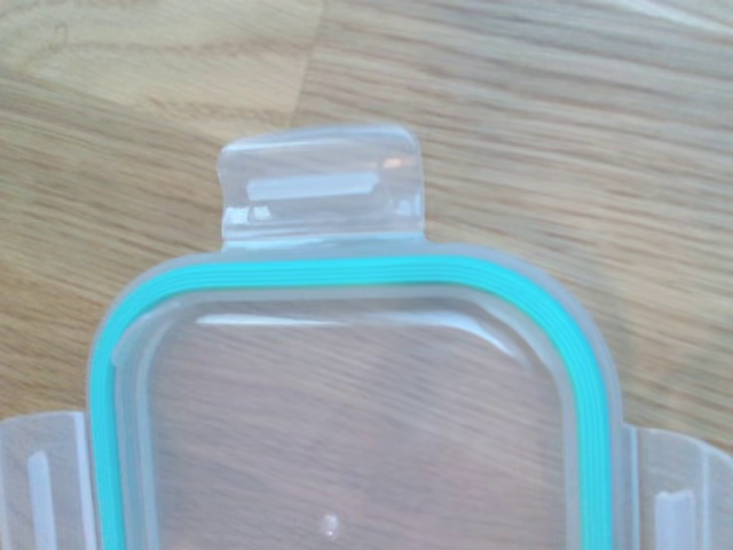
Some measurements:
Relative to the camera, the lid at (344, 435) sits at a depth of 6.5 inches.
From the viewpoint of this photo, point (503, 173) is 5.9 inches away.
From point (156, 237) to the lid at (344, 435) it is 2.7 inches.
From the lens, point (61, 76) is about 7.0 inches away.
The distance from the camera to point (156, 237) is 6.9 inches.
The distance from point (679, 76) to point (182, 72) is 4.4 inches.
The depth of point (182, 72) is 6.6 inches.
